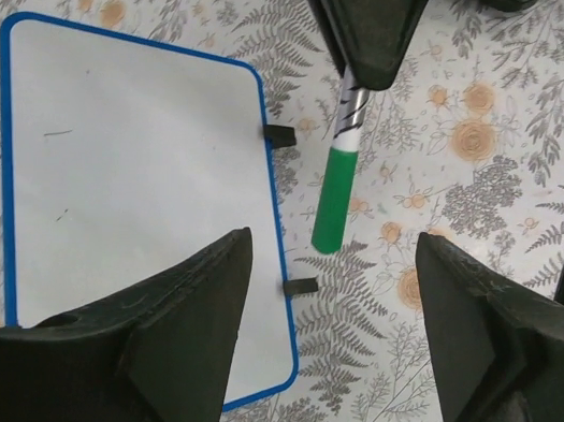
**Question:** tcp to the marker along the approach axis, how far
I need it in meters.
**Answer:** About 0.028 m along the axis.

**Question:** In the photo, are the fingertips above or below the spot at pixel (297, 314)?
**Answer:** The fingertips appear above the spot at pixel (297, 314) in the photo.

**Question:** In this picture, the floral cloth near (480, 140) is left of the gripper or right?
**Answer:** Looks like right.

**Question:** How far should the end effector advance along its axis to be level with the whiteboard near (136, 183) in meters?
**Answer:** Looks like 0.141 m.

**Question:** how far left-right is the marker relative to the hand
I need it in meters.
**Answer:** From here, 0.002 m right.

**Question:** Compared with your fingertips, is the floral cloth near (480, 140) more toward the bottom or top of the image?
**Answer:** The floral cloth near (480, 140) is closer to the top edge than the fingertips.

